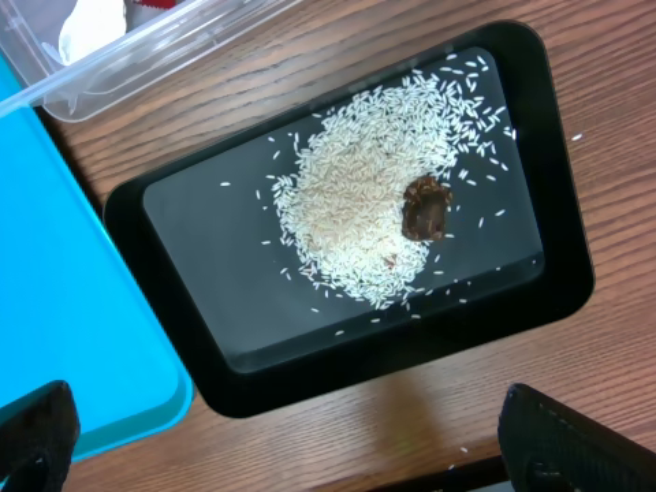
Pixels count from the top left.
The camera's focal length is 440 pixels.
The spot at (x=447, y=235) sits 0.318 m from the camera.
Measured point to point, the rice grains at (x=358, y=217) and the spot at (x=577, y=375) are 0.221 m apart.
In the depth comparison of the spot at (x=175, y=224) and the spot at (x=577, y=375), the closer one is the spot at (x=175, y=224).
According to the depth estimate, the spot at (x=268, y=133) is 0.289 m from the camera.
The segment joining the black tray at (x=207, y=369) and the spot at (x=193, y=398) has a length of 0.046 m.
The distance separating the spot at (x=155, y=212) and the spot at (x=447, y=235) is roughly 0.206 m.
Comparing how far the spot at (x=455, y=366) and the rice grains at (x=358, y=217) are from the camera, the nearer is the rice grains at (x=358, y=217).
